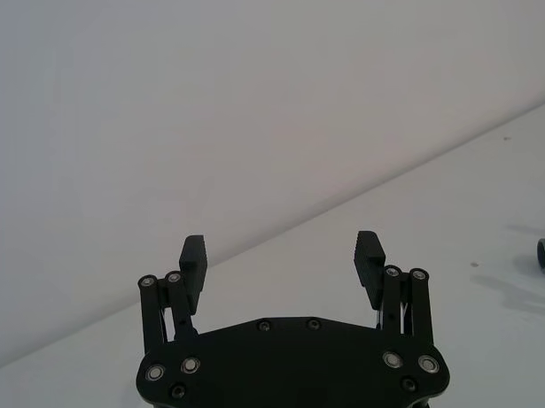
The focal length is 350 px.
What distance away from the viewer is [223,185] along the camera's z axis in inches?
16.42

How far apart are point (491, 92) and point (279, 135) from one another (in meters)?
0.421

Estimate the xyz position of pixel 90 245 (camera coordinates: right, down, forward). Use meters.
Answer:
(-0.191, 0.044, 0.364)

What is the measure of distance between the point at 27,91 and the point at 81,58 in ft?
0.176

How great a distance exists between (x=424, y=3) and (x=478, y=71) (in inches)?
6.73

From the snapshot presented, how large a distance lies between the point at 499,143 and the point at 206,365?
1.904ft

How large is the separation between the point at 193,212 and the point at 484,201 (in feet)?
1.100

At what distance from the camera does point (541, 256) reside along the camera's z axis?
0.991 feet

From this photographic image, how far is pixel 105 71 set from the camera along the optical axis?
320mm

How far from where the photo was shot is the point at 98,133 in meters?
0.334

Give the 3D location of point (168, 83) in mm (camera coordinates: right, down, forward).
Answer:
(-105, -122, 350)

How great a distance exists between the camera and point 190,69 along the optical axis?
35.5cm

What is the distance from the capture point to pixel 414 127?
54.1 centimetres

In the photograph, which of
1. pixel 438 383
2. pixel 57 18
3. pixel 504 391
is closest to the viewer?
pixel 438 383

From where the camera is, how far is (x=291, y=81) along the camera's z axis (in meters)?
0.416

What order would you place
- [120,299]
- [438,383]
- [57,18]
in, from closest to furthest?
[438,383], [57,18], [120,299]

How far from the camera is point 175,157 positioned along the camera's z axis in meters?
0.378

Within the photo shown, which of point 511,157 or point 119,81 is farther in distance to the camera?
point 511,157

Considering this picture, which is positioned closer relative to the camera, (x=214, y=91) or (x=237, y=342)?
(x=237, y=342)

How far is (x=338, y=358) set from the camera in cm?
10.2

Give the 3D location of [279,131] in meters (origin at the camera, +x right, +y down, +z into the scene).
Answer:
(0.009, -0.089, 0.431)

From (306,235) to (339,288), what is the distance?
99mm

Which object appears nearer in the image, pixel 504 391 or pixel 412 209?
pixel 504 391
